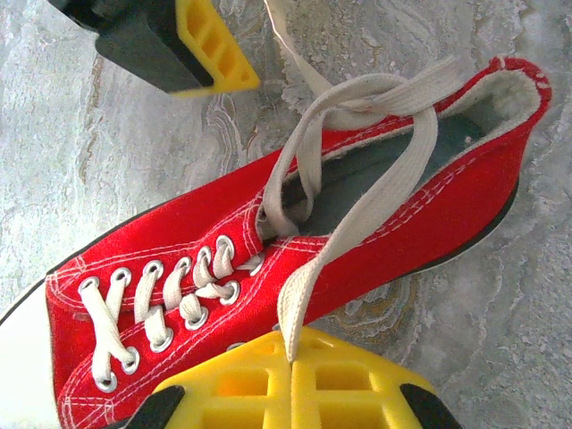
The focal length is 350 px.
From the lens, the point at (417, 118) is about 0.099 meters away.
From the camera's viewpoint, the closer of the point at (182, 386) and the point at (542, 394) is the point at (182, 386).
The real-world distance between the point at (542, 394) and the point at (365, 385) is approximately 0.101 meters.
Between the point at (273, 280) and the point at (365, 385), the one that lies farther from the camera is the point at (273, 280).
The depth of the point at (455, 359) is 0.137 meters.
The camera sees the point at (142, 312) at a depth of 0.141 meters.
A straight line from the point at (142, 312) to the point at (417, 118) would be 0.125 meters long.
